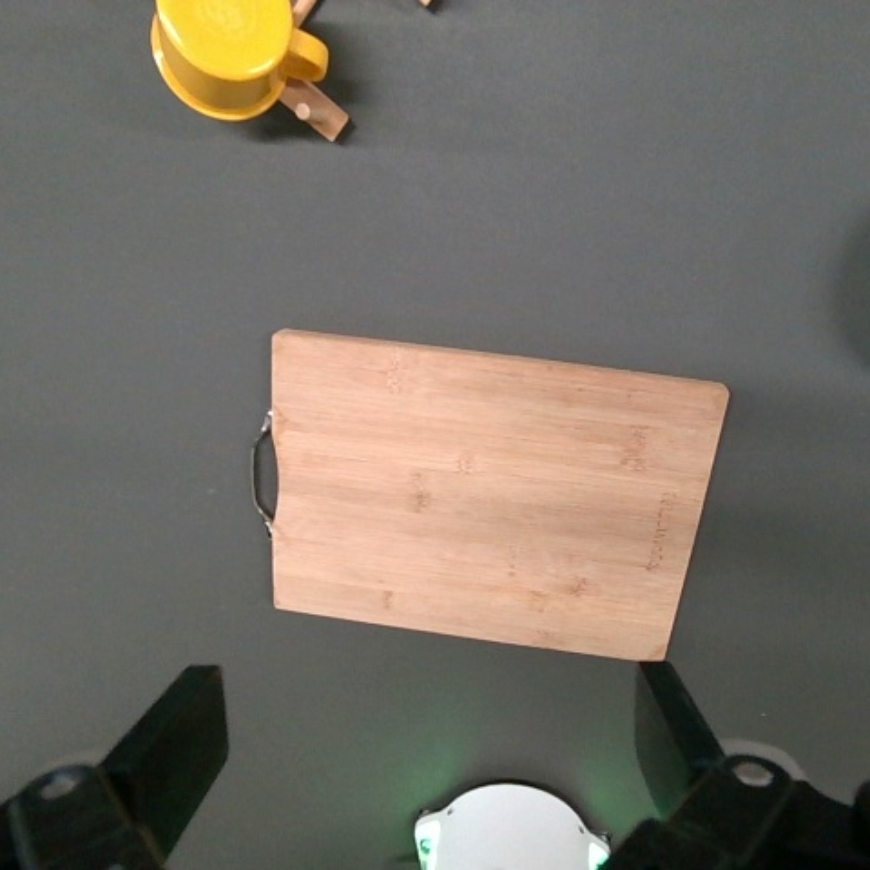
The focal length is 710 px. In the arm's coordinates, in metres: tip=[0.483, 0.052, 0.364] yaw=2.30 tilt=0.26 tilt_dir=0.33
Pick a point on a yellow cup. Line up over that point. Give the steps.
Yellow cup: at (227, 55)
Going straight down, the gripper lands at: (514, 366)
Offset right in the image: about -0.143 m
Offset up in the image: about 0.187 m
Image right, in the arm's axes = (cos(yaw), sin(yaw)) = (cos(2.30), sin(2.30)) = (-0.666, 0.746)
Image up, in the arm's axes = (-sin(yaw), cos(yaw)) = (-0.746, -0.666)
Move = offset right * image right + offset up * image up = -0.143 * (-0.666, 0.746) + 0.187 * (-0.746, -0.666) = (-0.044, -0.231) m
New position = tip + move = (0.483, 0.052) + (-0.044, -0.231) = (0.439, -0.179) m
Distance to move = sqrt((-0.044)^2 + (-0.231)^2) = 0.235 m
Already lined up (within 0.02 m)? 0.235 >= 0.02, so no
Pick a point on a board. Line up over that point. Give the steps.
Board: at (490, 497)
Going straight down, the gripper lands at: (514, 366)
Offset right in the image: about -0.018 m
Offset up in the image: about -0.103 m
Image right, in the arm's axes = (cos(yaw), sin(yaw)) = (cos(2.30), sin(2.30)) = (-0.666, 0.746)
Image up, in the arm's axes = (-sin(yaw), cos(yaw)) = (-0.746, -0.666)
Move = offset right * image right + offset up * image up = -0.018 * (-0.666, 0.746) + (-0.103) * (-0.746, -0.666) = (0.089, 0.055) m
New position = tip + move = (0.483, 0.052) + (0.089, 0.055) = (0.572, 0.107) m
Distance to move = sqrt(0.089^2 + 0.055^2) = 0.105 m
Already lined up (within 0.02 m)? 0.105 >= 0.02, so no
